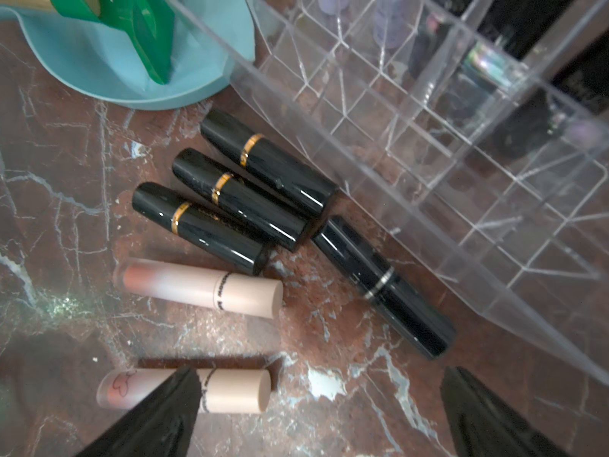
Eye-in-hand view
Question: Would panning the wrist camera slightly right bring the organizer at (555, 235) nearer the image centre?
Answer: yes

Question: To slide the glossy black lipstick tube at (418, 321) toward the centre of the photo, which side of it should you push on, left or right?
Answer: right

